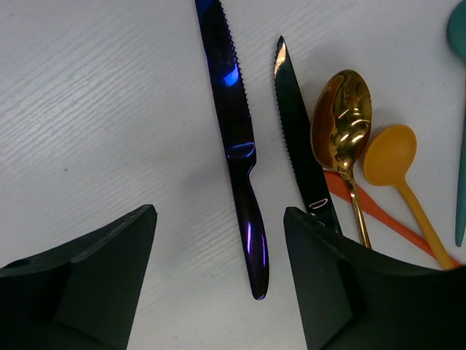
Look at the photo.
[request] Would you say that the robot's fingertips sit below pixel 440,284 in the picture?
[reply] Nope.
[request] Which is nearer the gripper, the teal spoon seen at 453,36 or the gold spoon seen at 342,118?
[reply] gold spoon
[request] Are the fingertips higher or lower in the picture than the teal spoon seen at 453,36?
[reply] Lower.
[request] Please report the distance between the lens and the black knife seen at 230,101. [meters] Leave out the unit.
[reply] 0.168
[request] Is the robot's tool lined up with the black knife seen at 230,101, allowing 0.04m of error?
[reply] Yep.
